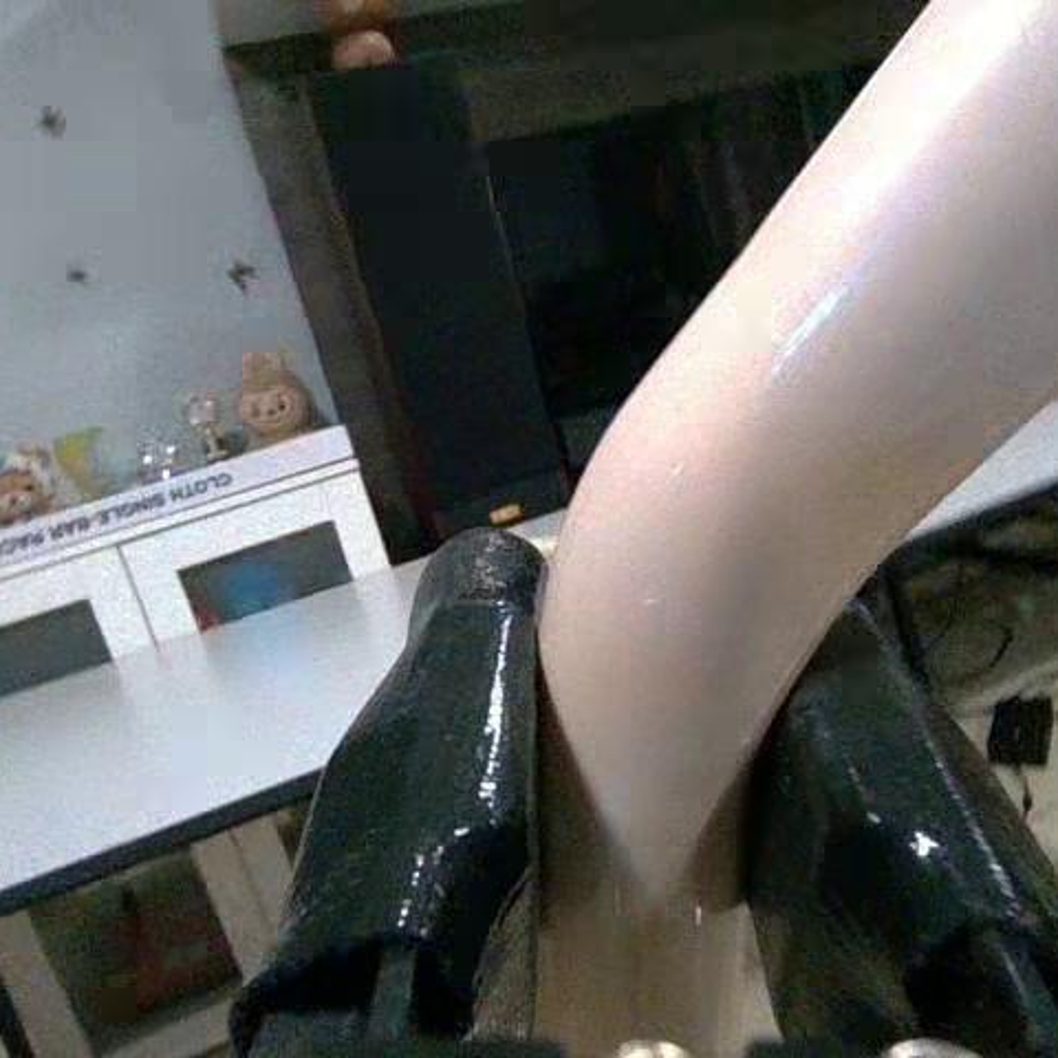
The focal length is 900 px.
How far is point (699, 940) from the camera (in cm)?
7.3
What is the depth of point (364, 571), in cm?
118.8
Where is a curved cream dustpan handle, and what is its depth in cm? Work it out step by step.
Position in the image: (732, 512)
Edges: (732, 267), (965, 473)
Apparent span = sqrt((965 - 732)**2 + (473 - 267)**2) = 311 px
Real span ~ 2.2 cm
Depth = focal length * real span / apparent span = 900 * 2.2 / 311 = 6.4 cm
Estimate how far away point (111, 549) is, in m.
1.100
